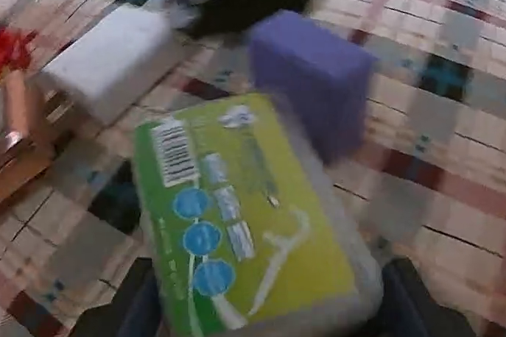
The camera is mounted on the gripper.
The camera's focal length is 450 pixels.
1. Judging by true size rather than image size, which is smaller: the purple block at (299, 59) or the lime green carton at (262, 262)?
the purple block
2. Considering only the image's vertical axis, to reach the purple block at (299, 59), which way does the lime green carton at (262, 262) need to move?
up
